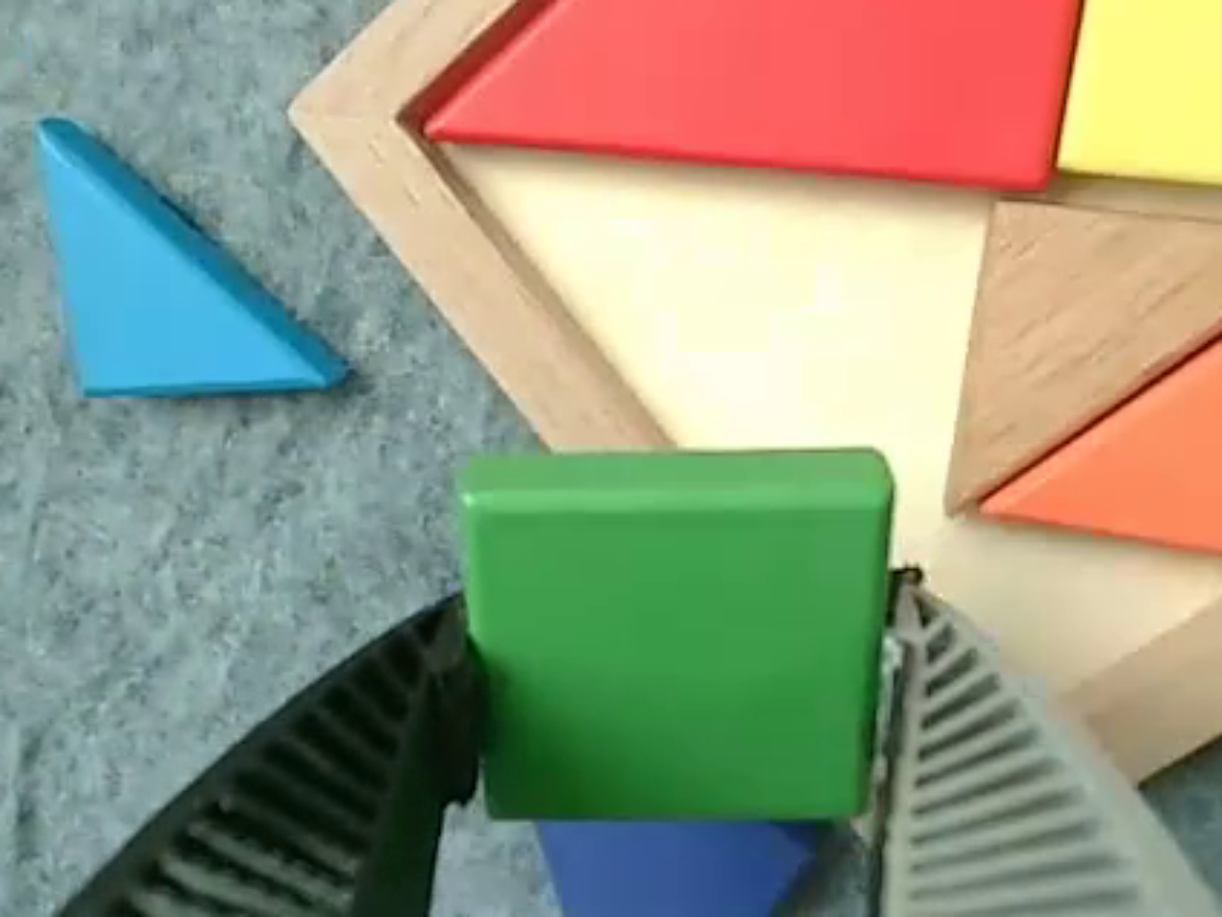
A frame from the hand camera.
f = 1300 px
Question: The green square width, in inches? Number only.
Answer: 1.4

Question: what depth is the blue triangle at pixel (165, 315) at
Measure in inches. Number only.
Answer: 6.3

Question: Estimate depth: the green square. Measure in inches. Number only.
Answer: 4.5

